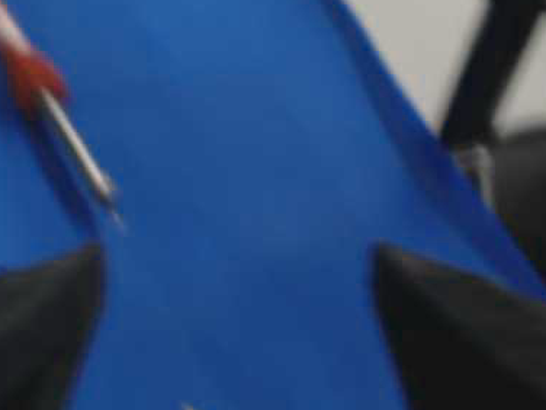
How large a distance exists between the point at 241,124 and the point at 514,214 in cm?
14.0

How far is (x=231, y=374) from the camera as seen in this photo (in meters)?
0.37

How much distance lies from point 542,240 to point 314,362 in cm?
13.8

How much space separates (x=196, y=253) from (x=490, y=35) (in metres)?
0.16

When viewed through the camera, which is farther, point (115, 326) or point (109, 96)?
point (109, 96)

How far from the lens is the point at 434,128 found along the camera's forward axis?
0.47 metres

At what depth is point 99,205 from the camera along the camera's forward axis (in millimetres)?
410

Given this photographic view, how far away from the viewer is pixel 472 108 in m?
0.44

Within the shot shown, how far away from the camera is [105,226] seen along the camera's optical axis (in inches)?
16.29

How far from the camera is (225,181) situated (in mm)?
442

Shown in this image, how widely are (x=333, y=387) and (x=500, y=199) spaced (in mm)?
138

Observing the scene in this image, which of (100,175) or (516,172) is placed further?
(516,172)

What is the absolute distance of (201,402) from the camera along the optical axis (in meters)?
0.36

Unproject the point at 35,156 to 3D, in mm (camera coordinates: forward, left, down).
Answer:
(435, 113, -23)

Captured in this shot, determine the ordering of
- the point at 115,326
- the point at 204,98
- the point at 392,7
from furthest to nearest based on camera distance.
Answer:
the point at 392,7 → the point at 204,98 → the point at 115,326

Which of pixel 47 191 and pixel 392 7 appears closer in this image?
pixel 47 191

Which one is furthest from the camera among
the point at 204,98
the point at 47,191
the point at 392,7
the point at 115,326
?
the point at 392,7

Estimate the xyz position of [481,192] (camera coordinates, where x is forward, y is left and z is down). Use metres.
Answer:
(0.453, -0.100, -0.006)

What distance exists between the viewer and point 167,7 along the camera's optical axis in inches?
19.80

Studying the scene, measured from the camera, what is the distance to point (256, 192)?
0.44 meters

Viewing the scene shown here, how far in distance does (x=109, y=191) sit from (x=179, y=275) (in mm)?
48

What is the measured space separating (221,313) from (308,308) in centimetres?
3.9

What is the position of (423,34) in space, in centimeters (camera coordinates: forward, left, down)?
(51.8, -8.3, -9.4)
